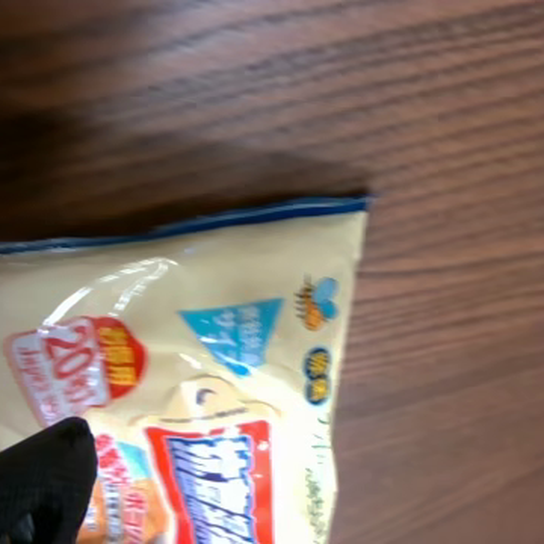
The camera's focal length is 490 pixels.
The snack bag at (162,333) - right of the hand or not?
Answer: no
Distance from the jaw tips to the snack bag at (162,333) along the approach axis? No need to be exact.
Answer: 2 in
